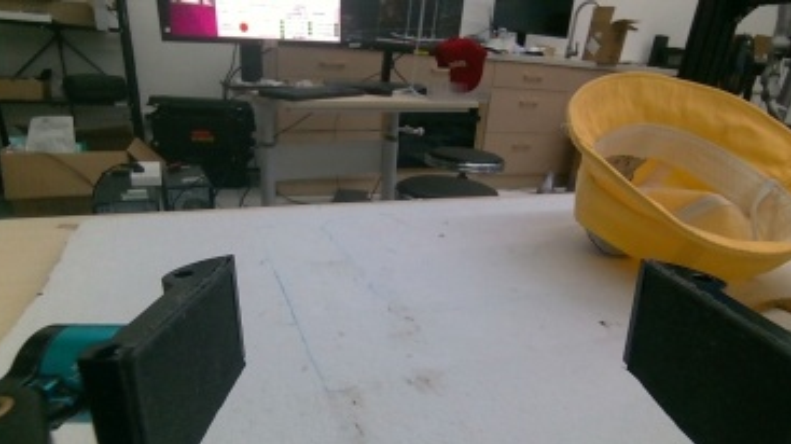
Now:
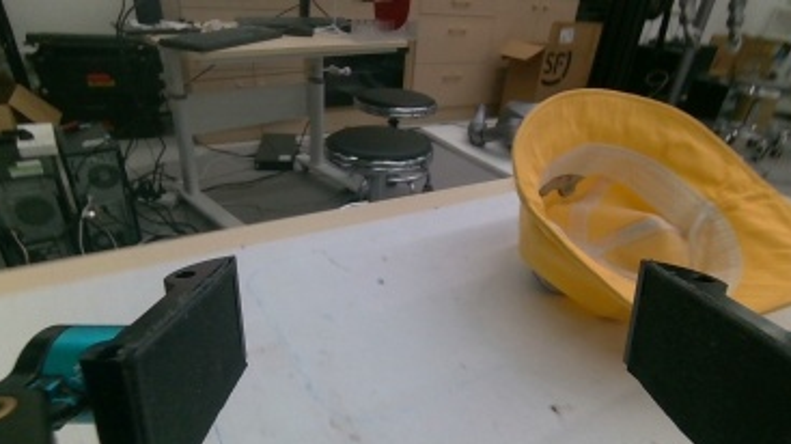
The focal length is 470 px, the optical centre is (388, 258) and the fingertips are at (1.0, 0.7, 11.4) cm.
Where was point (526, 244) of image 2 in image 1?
[580, 200]
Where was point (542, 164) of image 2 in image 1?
[597, 131]
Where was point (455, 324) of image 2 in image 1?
[509, 265]
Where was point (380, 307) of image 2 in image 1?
[440, 249]
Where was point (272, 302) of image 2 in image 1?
[342, 239]
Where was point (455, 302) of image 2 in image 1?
[510, 253]
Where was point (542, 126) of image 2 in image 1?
[597, 97]
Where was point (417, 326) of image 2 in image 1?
[472, 263]
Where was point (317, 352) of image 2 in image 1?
[381, 268]
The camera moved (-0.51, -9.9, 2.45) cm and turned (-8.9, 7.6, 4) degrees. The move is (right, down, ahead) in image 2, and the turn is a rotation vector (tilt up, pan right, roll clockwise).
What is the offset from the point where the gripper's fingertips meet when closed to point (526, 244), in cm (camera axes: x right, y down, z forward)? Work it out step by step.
In image 1: (580, 200)
Lens distortion: small
With the camera's turn undone = (580, 200) rotated by (8.9, -7.6, -4) degrees = (509, 117)
Disparity in y = 117 − 244 = -127 px
Pixels from centre = 117 − 258 = -141 px
Depth = (focal length × move down − pixels from centre × move ahead) / disparity = (470 × (-9.9) − (-141) × 2.45) / (-127) = (-4653 − (-345.45)) / (-127) = -4307.55 / (-127) = 33.9 cm
Right of the camera = (x − centre x) × depth / focal length = (526 − 388) × 33.9 / 470 = 10.0 cm
Down from the camera = (y − centre y) × depth / focal length = (244 − 258) × 33.9 / 470 = -1.0 cm
Offset = (right, down, depth) − fingertips = (10.0, -1.0, 33.9) − (1.0, 0.7, 11.4) = (9.0, -1.7, 22.5) cm
Is that point where the fingertips would close? no
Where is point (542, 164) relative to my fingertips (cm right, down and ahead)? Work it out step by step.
In image 1: (597, 131)
Lens distortion: small
With the camera's turn undone = (597, 131) rotated by (8.9, -7.6, -4) degrees = (524, 44)
Disparity in y = 44 − 164 = -120 px
Pixels from centre = 44 − 258 = -214 px
Depth = (focal length × move down − pixels from centre × move ahead) / disparity = (470 × (-9.9) − (-214) × 2.45) / (-120) = (-4653 − (-524.3)) / (-120) = -4128.7 / (-120) = 34.4 cm
Right of the camera = (x − centre x) × depth / focal length = (542 − 388) × 34.4 / 470 = 11.3 cm
Down from the camera = (y − centre y) × depth / focal length = (164 − 258) × 34.4 / 470 = -6.9 cm
Offset = (right, down, depth) − fingertips = (11.3, -6.9, 34.4) − (1.0, 0.7, 11.4) = (10.3, -7.6, 23.0) cm
Is that point where the fingertips would close? no
